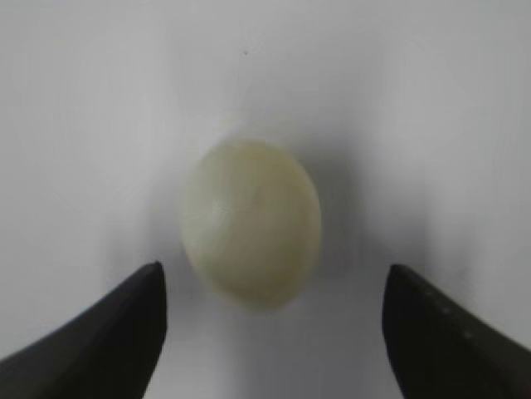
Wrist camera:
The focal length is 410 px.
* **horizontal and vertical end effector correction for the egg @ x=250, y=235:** Left by 0.01 m, up by 0.02 m.
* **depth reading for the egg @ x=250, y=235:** 0.11 m.
